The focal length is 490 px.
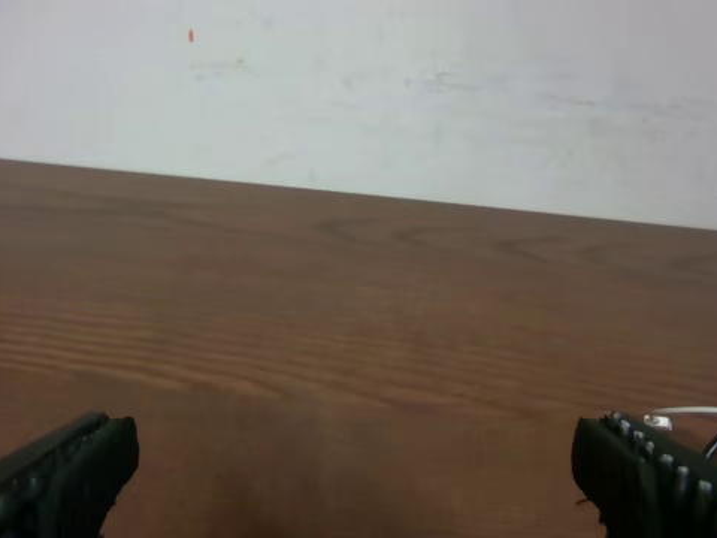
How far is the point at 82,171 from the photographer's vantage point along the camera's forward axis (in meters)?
0.603

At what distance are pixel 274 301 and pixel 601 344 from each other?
0.275 meters

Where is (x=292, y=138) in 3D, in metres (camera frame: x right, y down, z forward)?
(-0.080, -0.158, 0.587)

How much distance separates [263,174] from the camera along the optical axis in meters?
0.610

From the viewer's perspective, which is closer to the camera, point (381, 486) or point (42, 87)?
point (381, 486)

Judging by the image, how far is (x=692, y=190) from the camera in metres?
0.598

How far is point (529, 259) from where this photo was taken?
1.679 ft

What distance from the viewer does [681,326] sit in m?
0.432

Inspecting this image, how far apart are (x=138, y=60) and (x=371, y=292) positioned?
15.16 inches

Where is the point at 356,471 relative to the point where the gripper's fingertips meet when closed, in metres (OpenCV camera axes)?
(0.000, 0.083, 0.184)

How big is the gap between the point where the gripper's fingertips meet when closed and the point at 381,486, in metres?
0.199

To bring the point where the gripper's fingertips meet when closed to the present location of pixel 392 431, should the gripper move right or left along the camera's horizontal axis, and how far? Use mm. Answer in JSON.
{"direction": "right", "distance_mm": 22}

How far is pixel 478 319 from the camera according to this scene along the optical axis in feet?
1.362

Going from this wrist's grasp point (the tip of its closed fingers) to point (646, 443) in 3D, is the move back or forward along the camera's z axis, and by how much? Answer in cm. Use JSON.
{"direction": "back", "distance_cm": 1.8}

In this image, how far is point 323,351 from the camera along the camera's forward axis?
36.3 centimetres

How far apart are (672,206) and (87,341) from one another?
663 mm

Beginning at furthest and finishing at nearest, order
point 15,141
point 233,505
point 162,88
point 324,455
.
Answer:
point 15,141, point 162,88, point 324,455, point 233,505

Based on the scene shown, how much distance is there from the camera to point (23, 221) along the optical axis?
48.3 cm

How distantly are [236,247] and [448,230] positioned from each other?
23.6 centimetres

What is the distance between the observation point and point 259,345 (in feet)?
1.185

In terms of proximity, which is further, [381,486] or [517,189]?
[517,189]

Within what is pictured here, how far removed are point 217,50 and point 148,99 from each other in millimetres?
105

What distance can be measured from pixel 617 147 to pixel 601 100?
0.062 meters

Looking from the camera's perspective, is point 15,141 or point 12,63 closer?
point 12,63

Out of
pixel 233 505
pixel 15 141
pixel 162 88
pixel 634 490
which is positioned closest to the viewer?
pixel 634 490

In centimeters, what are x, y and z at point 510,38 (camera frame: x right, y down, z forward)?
(16.4, -24.9, 52.1)

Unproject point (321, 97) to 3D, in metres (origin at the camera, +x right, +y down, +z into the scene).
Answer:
(-0.042, -0.198, 0.561)
